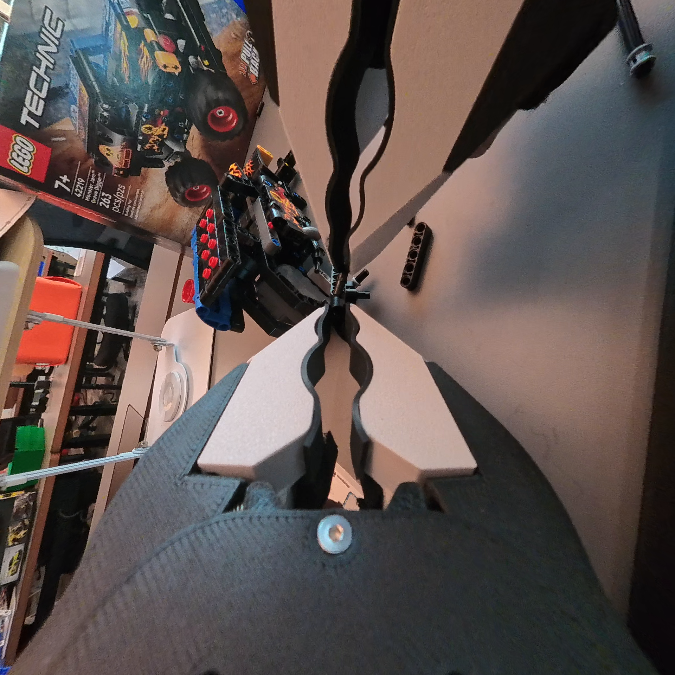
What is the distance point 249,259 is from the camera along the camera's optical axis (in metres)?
0.162

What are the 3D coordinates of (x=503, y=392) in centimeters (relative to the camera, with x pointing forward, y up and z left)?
(13.0, -2.5, -7.7)

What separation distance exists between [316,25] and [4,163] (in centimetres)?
30.3

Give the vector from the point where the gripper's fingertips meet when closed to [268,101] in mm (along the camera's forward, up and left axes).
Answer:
(182, 263, 82)

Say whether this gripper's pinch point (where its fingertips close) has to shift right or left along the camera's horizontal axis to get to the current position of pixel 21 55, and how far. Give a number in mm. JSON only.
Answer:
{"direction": "left", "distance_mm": 240}

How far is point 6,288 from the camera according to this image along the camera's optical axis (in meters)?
0.228

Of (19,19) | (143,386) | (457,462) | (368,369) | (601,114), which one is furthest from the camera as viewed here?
(143,386)

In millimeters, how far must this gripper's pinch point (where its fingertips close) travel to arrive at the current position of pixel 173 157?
283

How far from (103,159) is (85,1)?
0.373 feet

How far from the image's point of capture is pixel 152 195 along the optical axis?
0.293 metres

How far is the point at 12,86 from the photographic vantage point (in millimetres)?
216

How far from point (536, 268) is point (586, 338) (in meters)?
0.037

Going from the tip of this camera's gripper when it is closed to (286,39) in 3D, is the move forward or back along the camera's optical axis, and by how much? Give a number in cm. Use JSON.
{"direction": "back", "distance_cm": 7.4}

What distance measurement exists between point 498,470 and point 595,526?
83 millimetres

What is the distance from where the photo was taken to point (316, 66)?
7.9 centimetres

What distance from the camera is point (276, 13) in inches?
2.95

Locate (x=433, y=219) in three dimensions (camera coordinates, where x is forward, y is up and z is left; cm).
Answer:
(16.8, 7.0, -5.7)

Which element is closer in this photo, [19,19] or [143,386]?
[19,19]

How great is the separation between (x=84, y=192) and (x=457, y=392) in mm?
351

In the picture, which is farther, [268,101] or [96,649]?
[268,101]

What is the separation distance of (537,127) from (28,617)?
101.68 inches

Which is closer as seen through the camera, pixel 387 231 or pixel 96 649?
pixel 96 649

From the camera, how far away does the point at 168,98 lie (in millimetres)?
282

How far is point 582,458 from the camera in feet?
0.359

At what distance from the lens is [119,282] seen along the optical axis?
138.28 inches

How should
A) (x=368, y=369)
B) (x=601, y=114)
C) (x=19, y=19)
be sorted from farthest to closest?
1. (x=19, y=19)
2. (x=601, y=114)
3. (x=368, y=369)

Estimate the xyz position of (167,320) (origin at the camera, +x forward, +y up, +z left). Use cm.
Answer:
(44.0, 2.7, 26.5)
